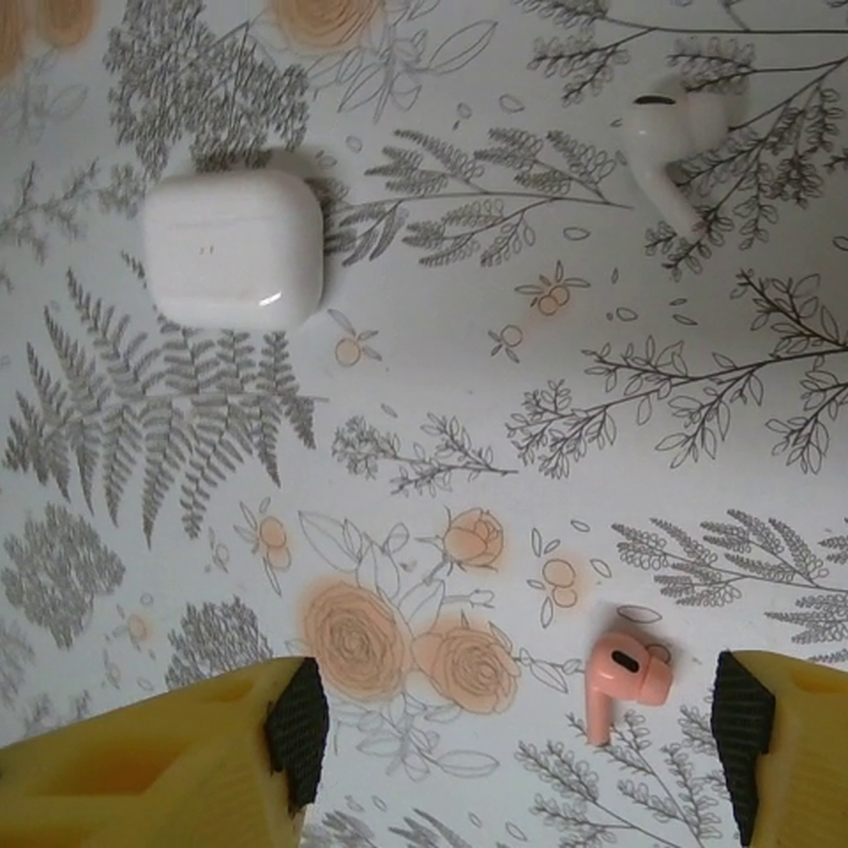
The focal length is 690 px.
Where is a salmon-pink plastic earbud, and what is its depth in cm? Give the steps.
Pixel: (622, 684)
Endpoints: (585, 688), (670, 688)
Span in pixels = 670 - 585 = 85 px
True span ≈ 2.1 cm
Depth = focal length * true span / span in pixels = 690 * 2.1 / 85 = 17.0 cm
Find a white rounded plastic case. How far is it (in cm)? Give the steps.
Pixel: (234, 248)
Endpoints: (232, 172), (232, 329)
Span in pixels = 329 - 172 = 157 px
True span ≈ 4.3 cm
Depth = focal length * true span / span in pixels = 690 * 4.3 / 157 = 18.9 cm
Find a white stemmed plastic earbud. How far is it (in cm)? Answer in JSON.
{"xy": [670, 151], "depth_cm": 15.1}
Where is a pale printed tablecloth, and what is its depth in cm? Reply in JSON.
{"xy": [737, 444], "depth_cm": 16.2}
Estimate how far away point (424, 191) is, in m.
0.185
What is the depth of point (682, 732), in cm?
17.7
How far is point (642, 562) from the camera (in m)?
0.175
